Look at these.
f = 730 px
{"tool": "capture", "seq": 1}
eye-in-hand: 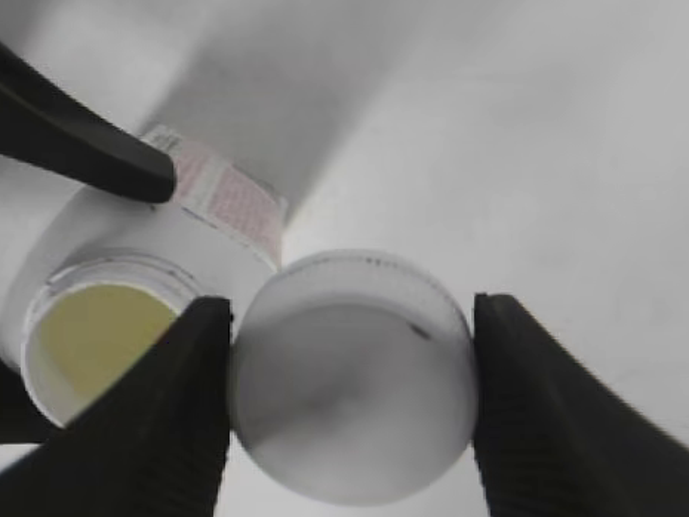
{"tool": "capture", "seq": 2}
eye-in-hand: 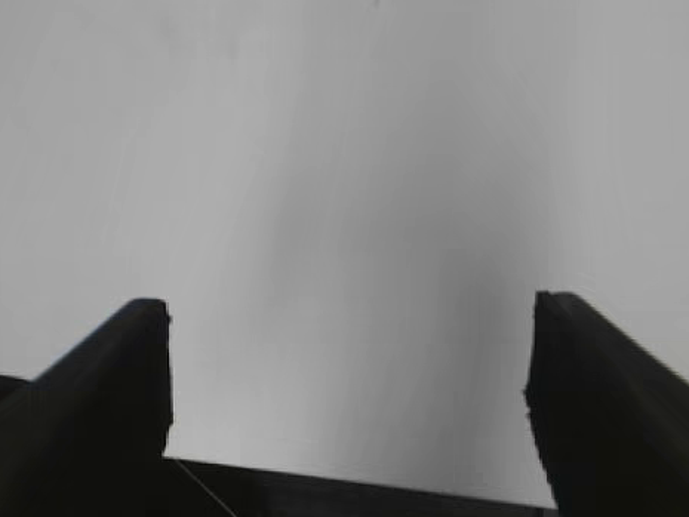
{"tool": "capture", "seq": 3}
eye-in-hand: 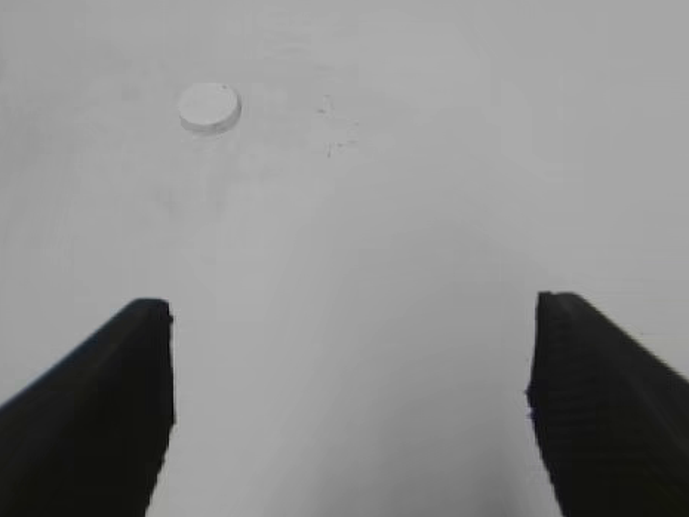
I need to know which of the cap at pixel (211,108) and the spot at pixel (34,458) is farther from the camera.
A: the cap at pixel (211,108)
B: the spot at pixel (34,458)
A
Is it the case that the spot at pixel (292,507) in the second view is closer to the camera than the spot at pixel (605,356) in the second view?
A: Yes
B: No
B
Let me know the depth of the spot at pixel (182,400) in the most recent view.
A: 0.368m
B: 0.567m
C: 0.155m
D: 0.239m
A
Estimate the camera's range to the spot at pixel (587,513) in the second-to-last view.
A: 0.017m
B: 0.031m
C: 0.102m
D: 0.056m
C
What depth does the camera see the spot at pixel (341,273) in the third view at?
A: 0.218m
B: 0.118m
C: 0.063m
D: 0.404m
D
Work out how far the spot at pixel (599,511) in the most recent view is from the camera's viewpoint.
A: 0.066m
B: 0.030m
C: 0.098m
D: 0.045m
C
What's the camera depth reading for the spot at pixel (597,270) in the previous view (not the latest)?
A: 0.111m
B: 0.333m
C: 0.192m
B
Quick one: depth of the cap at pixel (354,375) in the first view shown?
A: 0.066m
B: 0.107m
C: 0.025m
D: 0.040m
B
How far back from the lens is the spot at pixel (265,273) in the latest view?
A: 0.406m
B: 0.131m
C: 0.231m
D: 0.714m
A
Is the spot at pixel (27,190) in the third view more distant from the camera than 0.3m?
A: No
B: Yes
B
